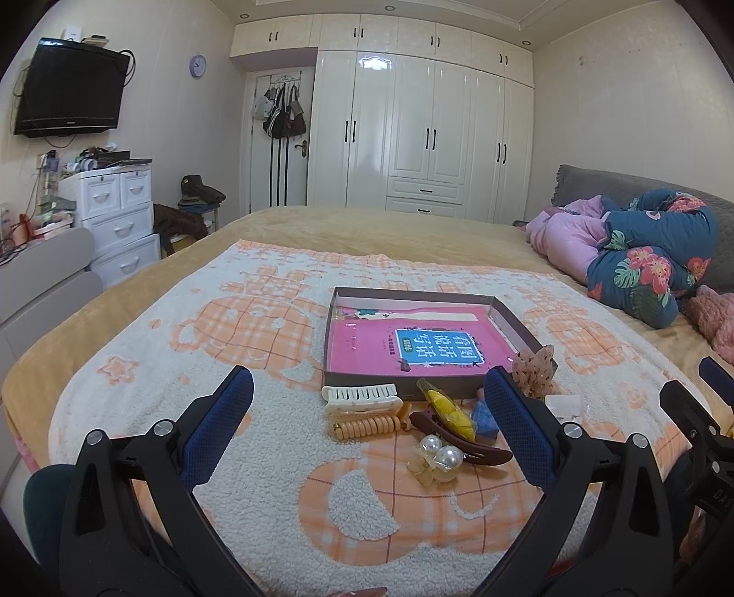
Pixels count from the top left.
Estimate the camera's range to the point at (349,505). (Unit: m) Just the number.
0.18
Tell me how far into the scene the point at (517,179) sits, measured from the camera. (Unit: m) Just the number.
2.59
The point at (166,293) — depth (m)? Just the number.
0.45
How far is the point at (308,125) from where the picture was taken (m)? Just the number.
2.76
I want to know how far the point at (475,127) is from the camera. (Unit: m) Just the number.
2.41
